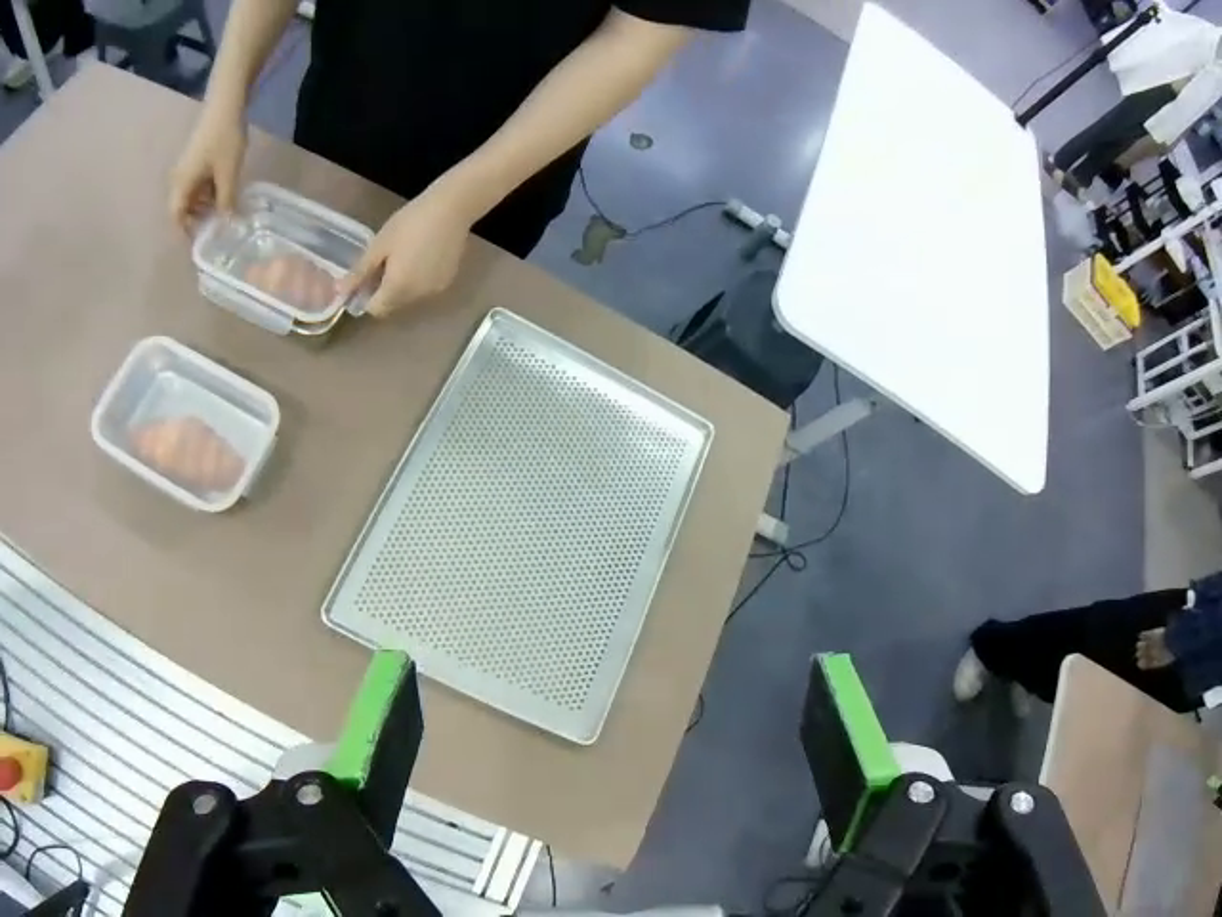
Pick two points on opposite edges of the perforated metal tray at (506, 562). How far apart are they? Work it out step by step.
True size ≈ 30.6 cm
Opposite edges: (402, 460), (654, 586)
Size in the image = √((654 − 402)² + (586 − 460)²) = 282 px
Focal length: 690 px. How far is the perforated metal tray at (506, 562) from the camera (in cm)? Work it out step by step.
Distance = focal length × true size / size in the image = 690 × 30.6 / 282 = 74.9 cm
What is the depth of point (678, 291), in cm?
200.9
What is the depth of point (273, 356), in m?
0.692
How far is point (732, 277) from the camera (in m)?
2.089
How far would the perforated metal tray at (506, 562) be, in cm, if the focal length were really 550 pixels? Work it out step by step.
Distance = focal length × true size / size in the image = 550 × 30.6 / 282 = 59.7 cm
